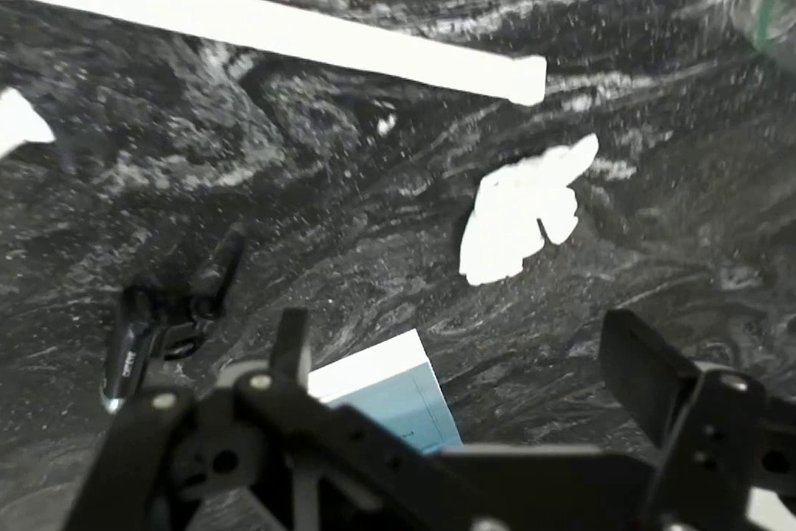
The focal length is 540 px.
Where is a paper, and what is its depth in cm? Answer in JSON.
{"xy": [521, 209], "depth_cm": 30.7}
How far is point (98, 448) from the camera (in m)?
0.411
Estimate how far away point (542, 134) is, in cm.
31.1
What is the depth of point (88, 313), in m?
0.314
